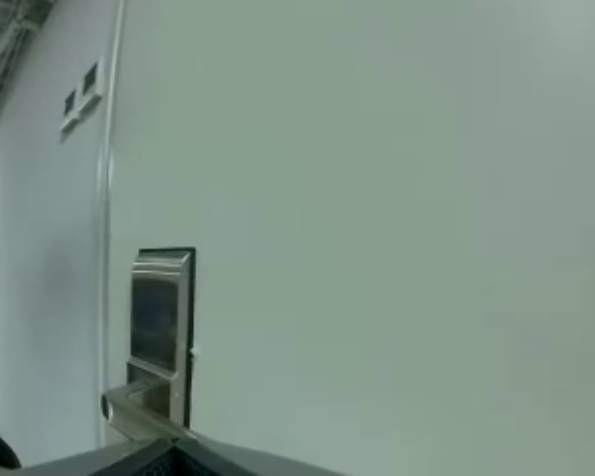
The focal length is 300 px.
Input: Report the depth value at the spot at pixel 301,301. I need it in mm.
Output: It's roughly 183 millimeters from the lens.
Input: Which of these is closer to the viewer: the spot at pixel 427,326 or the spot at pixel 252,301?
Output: the spot at pixel 427,326
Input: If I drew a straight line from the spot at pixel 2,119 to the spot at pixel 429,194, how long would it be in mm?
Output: About 1961 millimeters, straight-line.
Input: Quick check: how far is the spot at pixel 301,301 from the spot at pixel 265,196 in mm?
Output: Estimated: 72 millimeters.
